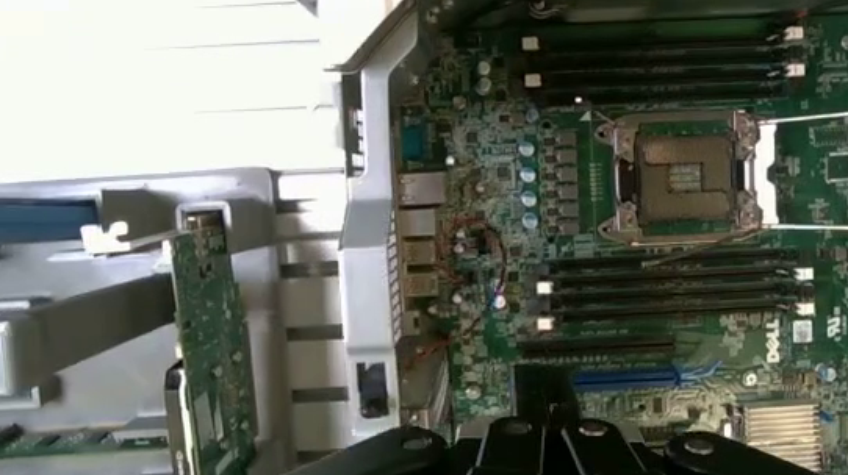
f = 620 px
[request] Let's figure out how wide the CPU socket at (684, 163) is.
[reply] around 77 mm
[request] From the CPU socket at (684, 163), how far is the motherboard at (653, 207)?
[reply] around 31 mm
